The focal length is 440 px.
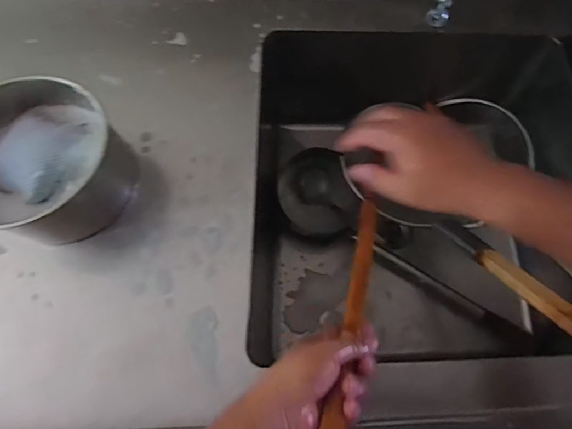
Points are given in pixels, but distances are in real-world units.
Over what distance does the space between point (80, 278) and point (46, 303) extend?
1.58 inches

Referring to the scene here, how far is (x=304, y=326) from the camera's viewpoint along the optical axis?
815 millimetres

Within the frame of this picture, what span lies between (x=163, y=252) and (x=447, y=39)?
62.5 cm

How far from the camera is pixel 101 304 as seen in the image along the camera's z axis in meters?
0.554

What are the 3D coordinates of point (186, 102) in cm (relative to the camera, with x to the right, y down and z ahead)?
(-13.9, -16.1, 63.1)

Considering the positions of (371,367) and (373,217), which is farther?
(373,217)

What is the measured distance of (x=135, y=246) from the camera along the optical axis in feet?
1.888

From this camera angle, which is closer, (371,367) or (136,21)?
(371,367)

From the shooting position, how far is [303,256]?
85.3cm

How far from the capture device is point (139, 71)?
637 millimetres

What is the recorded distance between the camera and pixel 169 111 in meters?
0.625

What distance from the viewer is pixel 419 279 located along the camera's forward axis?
2.611 ft

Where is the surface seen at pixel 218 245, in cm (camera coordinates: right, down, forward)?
(-7.8, 3.4, 56.0)

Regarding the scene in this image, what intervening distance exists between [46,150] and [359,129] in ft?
1.192

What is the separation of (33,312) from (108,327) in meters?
0.085

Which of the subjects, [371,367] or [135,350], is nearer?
[371,367]

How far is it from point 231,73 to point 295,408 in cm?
44.5

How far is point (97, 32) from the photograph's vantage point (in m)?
0.654

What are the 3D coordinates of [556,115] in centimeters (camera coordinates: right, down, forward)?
(48.4, -17.4, 71.3)

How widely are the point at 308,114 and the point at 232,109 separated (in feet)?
1.003

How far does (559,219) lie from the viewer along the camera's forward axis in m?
0.317

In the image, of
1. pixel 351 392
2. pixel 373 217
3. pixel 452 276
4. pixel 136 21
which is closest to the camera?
pixel 351 392

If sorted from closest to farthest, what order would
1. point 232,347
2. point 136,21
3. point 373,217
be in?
1. point 232,347
2. point 373,217
3. point 136,21
